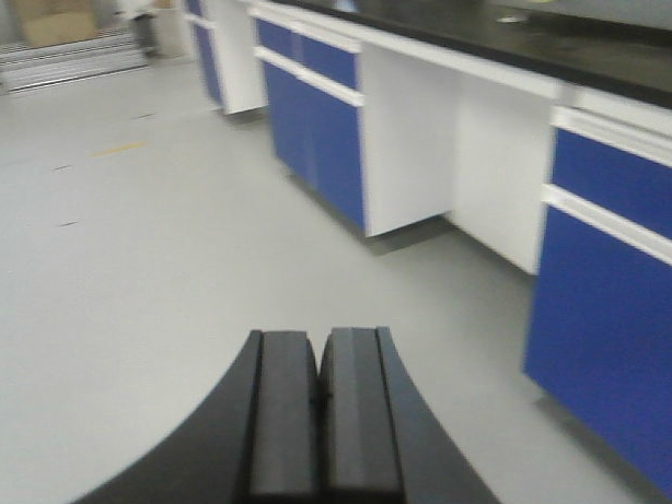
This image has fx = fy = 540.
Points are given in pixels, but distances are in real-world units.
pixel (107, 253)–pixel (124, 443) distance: 2.7 feet
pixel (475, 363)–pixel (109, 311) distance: 3.4 feet
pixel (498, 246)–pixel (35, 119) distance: 9.1 feet
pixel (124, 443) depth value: 3.9 feet
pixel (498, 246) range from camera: 5.5 feet
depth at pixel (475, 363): 4.4 feet
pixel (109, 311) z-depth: 5.2 feet
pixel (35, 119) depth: 10.2 feet
